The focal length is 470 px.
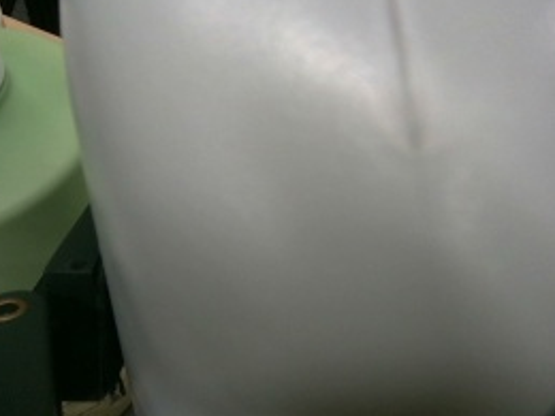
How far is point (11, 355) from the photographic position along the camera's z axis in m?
0.060

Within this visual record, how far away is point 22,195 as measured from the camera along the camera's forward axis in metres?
0.108

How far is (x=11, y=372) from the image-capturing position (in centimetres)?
5.7

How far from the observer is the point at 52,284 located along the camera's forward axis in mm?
75

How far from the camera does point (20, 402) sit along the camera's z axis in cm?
5.3

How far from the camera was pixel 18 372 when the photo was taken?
57mm

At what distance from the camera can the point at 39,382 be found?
0.056 meters

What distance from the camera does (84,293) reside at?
2.96 inches

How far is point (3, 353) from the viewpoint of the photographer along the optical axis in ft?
0.196
